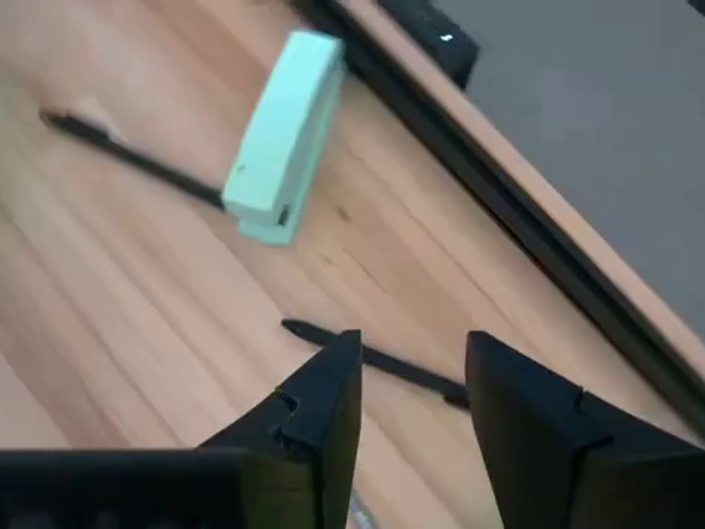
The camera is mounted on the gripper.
> what depth is the dark pen located at 378,357 at
276 millimetres
> The point at 679,93 to the dark pen located at 378,357, how far?
1271 millimetres
> At what distance from the camera does the point at 154,312 appear?
291 millimetres
